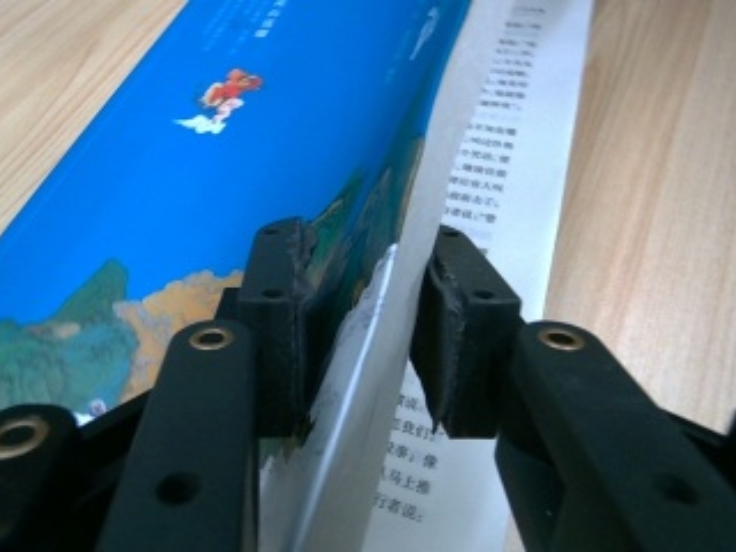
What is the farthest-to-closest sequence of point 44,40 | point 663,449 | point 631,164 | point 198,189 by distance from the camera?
point 44,40 → point 631,164 → point 198,189 → point 663,449

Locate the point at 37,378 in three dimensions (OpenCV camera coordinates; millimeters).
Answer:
(-83, 26, 118)

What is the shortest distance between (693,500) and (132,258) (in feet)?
0.451

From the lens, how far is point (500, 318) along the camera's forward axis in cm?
8.0

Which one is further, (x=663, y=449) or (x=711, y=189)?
(x=711, y=189)

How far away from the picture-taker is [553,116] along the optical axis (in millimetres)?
218

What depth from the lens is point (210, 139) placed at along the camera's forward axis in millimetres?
168

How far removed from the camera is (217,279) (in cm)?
13.5

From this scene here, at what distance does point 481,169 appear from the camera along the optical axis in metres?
0.203

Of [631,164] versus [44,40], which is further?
[44,40]

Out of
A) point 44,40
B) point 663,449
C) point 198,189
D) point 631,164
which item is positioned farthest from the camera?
point 44,40

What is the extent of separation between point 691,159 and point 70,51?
0.291 meters

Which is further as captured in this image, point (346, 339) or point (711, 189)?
point (711, 189)

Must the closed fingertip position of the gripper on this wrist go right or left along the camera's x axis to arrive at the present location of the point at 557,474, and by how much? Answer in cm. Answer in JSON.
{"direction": "right", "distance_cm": 2.5}

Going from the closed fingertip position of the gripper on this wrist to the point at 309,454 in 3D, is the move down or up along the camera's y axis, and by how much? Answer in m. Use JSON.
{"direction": "down", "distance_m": 0.025}

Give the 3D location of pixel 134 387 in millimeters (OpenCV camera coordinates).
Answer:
(-57, 27, 116)

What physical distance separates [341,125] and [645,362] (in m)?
0.123

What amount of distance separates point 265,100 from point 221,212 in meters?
0.052

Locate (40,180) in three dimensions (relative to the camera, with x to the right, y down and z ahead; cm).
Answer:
(-14.0, -4.1, 20.0)

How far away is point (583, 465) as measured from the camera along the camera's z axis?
56mm

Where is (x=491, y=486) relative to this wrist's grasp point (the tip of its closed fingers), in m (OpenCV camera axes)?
(0.035, 0.057, 0.032)

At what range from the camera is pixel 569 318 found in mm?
171

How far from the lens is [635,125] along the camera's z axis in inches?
8.48

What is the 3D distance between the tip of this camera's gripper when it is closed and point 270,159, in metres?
0.072

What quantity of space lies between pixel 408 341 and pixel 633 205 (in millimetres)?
142

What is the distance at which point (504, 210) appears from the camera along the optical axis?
193 mm

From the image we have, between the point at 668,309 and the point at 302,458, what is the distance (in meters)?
0.147
